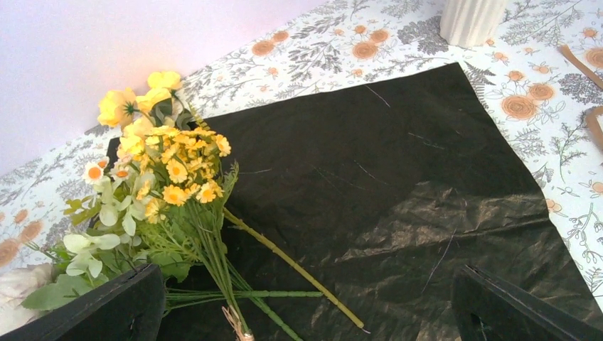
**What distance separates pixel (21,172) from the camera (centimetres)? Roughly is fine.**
49 cm

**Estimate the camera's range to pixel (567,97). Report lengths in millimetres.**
398 mm

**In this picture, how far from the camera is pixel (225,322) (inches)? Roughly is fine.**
13 in

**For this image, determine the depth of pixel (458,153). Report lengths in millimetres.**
377 mm

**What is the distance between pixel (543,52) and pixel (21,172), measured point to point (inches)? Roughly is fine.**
32 in

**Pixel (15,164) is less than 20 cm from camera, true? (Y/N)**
N

